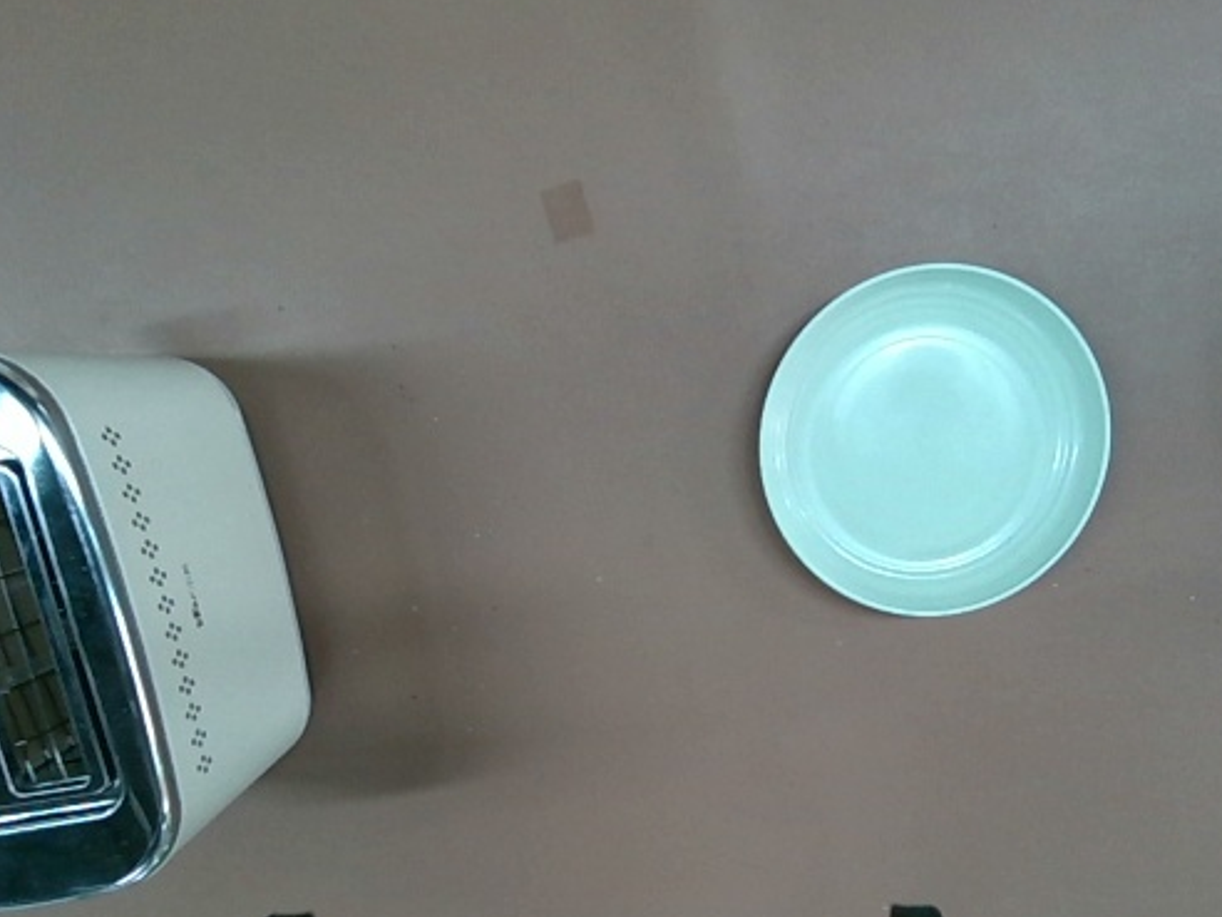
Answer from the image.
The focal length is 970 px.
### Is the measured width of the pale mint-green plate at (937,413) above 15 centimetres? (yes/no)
Yes

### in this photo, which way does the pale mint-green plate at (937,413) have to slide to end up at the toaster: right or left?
Left

